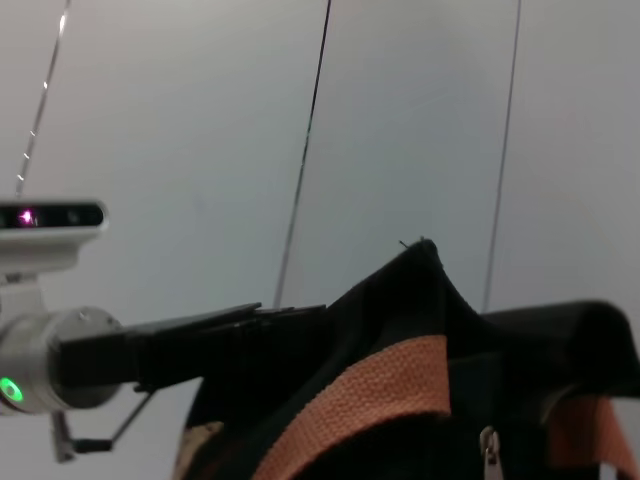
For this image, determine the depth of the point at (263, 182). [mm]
Maybe 940 mm.
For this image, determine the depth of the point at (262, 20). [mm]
Maybe 950 mm.
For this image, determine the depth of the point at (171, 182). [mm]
Maybe 861 mm.
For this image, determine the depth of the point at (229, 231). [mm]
Maybe 907 mm.
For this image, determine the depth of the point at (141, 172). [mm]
Maybe 837 mm.
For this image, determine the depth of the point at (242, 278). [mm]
Maybe 915 mm.
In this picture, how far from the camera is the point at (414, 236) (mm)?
Around 735 mm.
